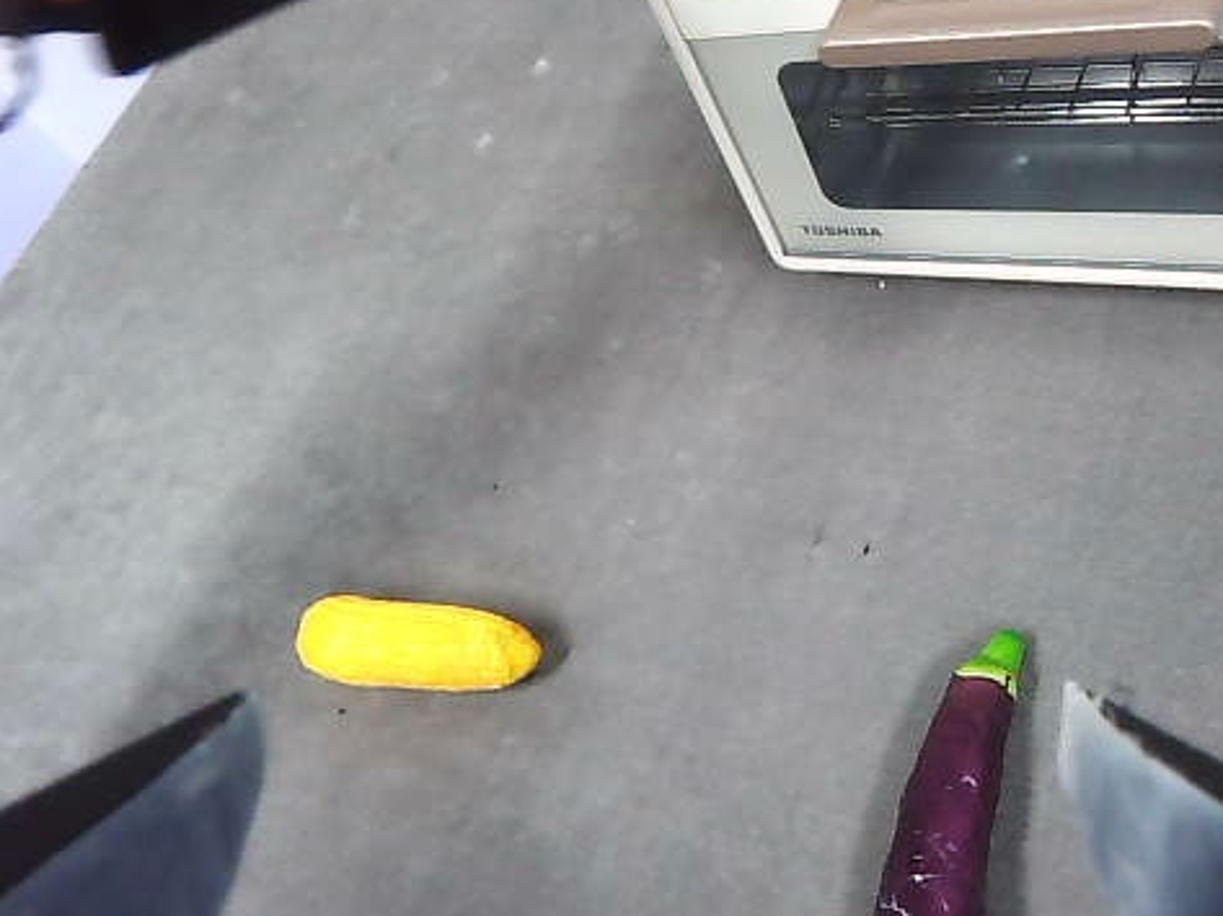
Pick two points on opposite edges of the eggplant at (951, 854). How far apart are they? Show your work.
True size ~ 3.5 cm
Endpoints: (891, 847), (989, 860)
Apparent size = sqrt((989 - 891)**2 + (860 - 847)**2) = 99 px
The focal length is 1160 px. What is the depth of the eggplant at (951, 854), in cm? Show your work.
Distance from the camera = focal length * true size / apparent size = 1160 * 3.5 / 99 = 41.0 cm
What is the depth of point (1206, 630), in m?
0.46
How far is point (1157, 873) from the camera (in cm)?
11.3
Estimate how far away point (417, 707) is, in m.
0.58
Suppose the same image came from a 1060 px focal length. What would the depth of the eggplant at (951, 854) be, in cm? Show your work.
Distance from the camera = focal length * true size / apparent size = 1060 * 3.5 / 99 = 37.5 cm
